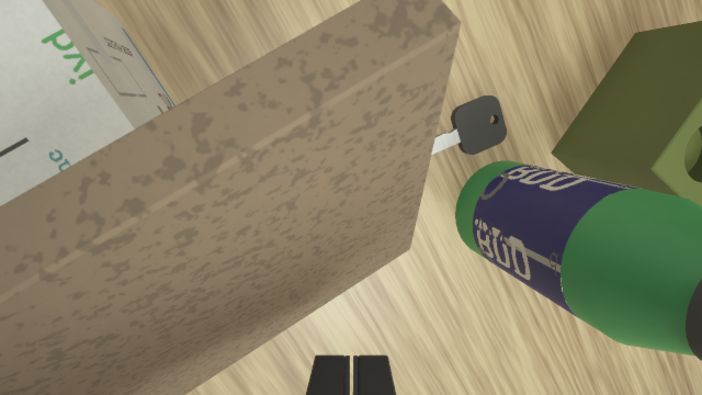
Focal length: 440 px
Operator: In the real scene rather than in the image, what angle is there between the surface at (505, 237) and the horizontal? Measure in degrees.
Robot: 90
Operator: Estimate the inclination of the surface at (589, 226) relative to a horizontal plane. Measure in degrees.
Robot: 90
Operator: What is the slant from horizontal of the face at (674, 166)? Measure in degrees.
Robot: 0
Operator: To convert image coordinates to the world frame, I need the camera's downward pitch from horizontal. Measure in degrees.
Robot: 72
